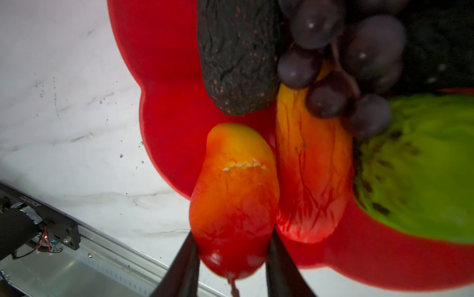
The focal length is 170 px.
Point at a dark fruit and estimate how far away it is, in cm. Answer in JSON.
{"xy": [241, 36], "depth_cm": 7.3}
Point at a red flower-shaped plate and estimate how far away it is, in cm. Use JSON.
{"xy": [387, 259], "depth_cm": 10.8}
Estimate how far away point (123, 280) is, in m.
0.322
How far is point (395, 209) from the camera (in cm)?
7.4
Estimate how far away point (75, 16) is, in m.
0.152
